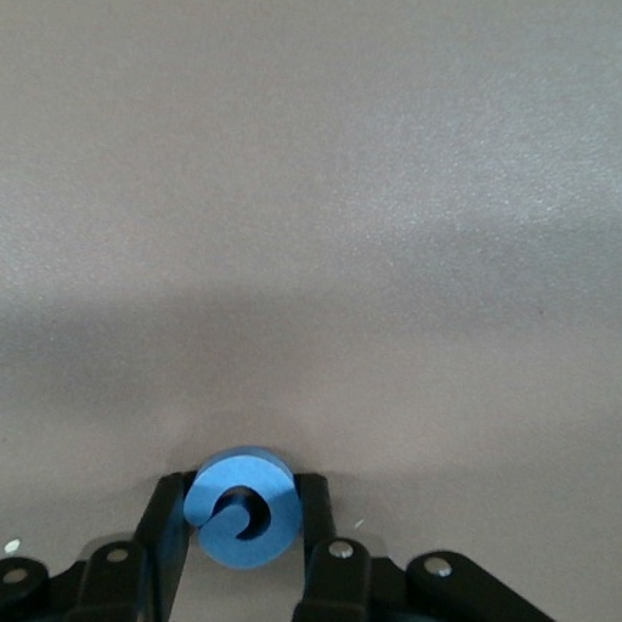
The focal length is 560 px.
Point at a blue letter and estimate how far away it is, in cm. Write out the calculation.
Position in the image: (241, 509)
Endpoints: (216, 456), (274, 560)
Span in the image = √((274 - 216)² + (560 - 456)²) = 119 px
Real span ≈ 3.2 cm
Depth = focal length × real span / span in the image = 560 × 3.2 / 119 = 15.1 cm
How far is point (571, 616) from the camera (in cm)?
15.8
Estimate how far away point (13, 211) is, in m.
0.153
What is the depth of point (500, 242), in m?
0.152
